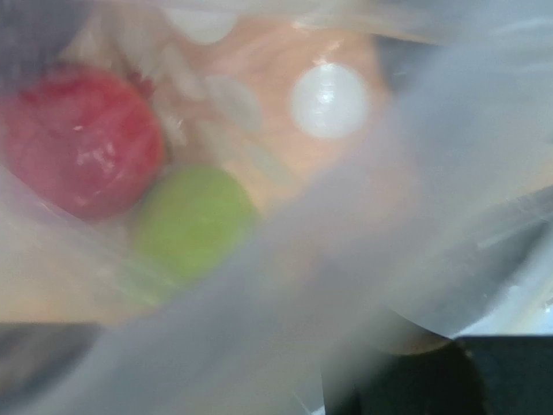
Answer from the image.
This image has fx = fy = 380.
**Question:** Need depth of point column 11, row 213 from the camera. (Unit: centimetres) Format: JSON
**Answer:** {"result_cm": 20.7}

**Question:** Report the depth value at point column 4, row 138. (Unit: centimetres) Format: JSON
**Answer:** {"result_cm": 19.0}

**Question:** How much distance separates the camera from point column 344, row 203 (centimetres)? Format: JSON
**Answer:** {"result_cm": 31.1}

